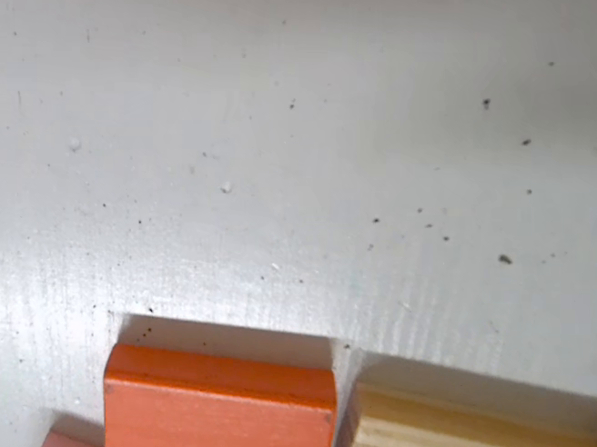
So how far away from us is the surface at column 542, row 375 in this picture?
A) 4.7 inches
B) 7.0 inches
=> B) 7.0 inches
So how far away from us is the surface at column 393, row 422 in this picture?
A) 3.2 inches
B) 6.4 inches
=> B) 6.4 inches
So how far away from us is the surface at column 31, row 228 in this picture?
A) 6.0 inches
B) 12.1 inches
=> A) 6.0 inches
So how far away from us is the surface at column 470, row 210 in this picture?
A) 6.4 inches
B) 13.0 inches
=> A) 6.4 inches
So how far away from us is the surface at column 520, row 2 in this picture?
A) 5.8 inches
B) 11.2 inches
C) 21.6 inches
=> A) 5.8 inches
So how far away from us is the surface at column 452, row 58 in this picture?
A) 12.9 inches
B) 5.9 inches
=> B) 5.9 inches
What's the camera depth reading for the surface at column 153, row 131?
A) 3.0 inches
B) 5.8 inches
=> B) 5.8 inches
